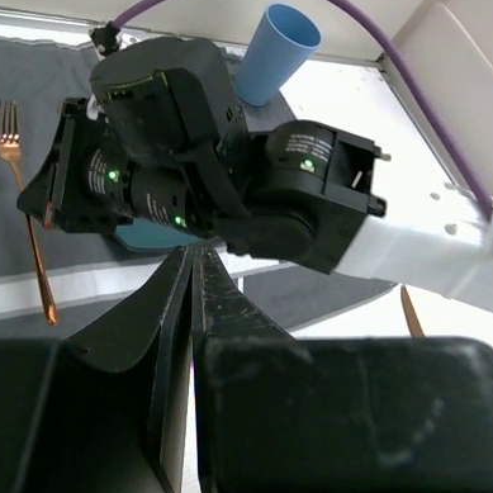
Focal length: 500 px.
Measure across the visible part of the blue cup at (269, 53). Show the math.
Physical span ~ 7.2 cm
Edge pixels: (253, 39), (292, 74)
Span in the image = sqrt((292 - 253)**2 + (74 - 39)**2) = 52 px
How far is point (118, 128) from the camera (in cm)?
28.4
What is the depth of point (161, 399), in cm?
7.9
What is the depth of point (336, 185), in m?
0.270
